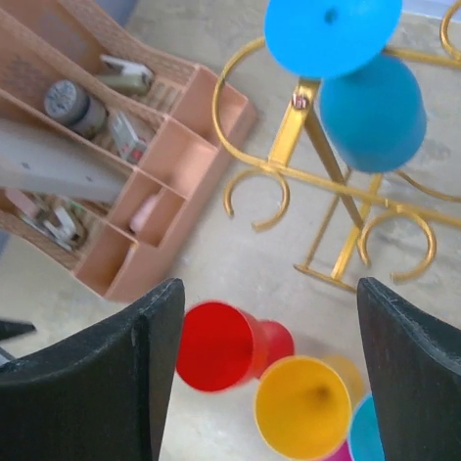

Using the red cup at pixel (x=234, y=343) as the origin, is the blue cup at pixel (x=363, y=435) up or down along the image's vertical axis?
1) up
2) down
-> 2
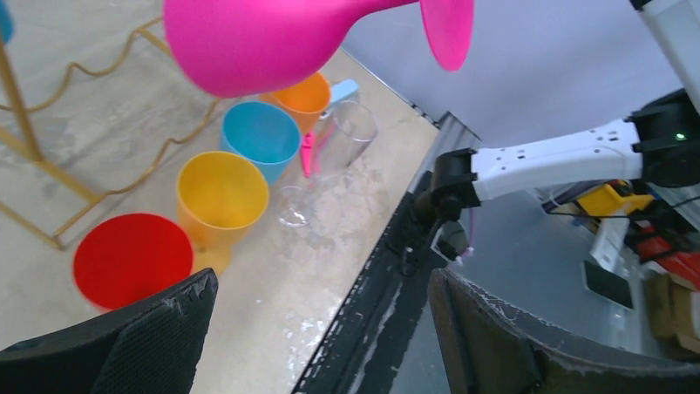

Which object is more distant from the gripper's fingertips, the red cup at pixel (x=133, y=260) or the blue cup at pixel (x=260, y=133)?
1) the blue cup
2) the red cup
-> 1
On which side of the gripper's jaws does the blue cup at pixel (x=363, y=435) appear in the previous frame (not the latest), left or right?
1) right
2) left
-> 1
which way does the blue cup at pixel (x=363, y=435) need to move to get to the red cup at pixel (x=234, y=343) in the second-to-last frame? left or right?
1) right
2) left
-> 2
